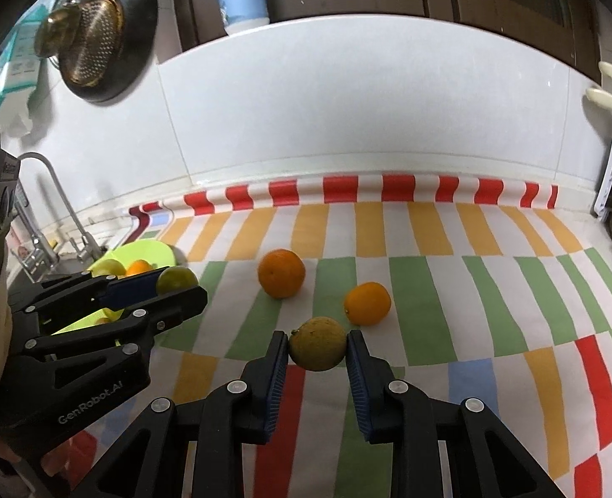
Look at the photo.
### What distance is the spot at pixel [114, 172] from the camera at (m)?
I'd say 0.368 meters.

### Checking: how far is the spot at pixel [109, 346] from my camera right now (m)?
Maybe 0.081 meters.

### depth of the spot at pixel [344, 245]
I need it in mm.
270 millimeters or so.

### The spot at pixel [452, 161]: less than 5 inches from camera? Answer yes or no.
no

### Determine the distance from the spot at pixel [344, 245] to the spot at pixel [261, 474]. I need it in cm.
22.2 centimeters or so.

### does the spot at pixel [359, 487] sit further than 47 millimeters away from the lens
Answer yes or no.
yes

